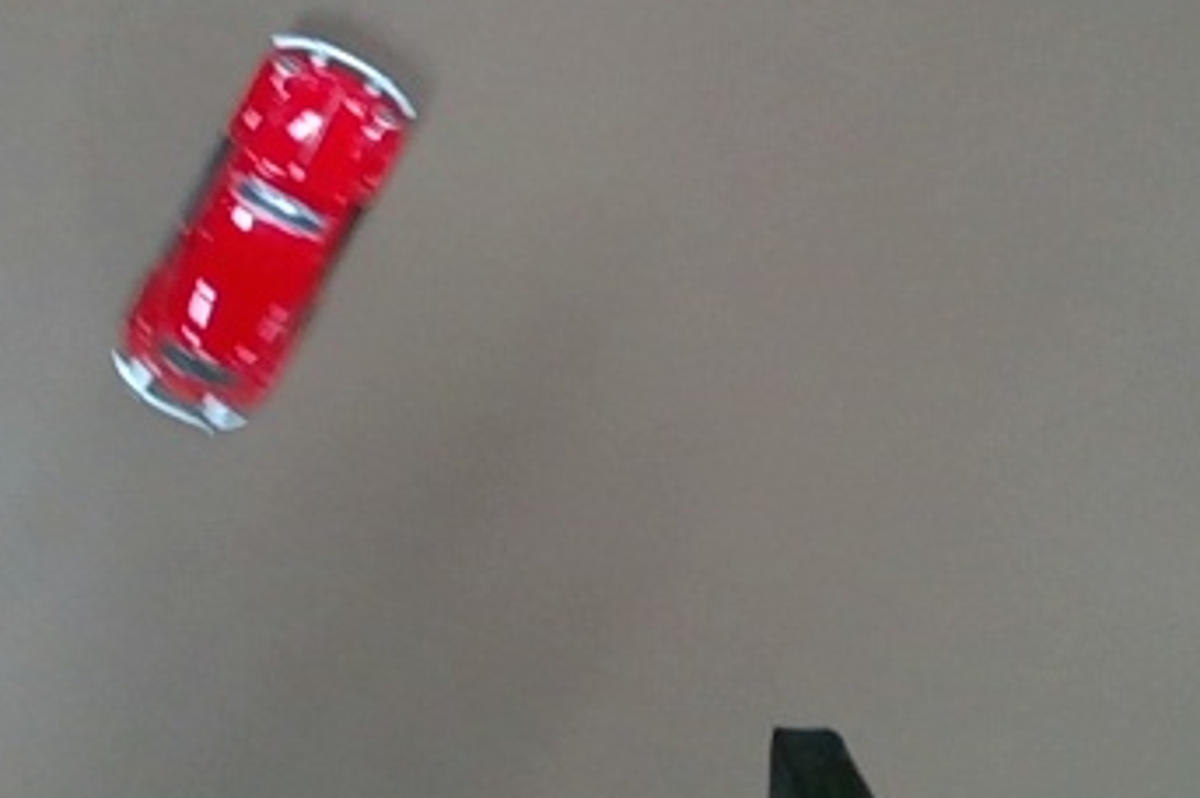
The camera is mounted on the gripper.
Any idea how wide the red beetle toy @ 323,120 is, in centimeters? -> 4.2 cm.
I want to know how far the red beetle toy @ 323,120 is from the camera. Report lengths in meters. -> 0.375 m.
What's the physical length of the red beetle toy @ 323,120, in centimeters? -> 12.2 cm.
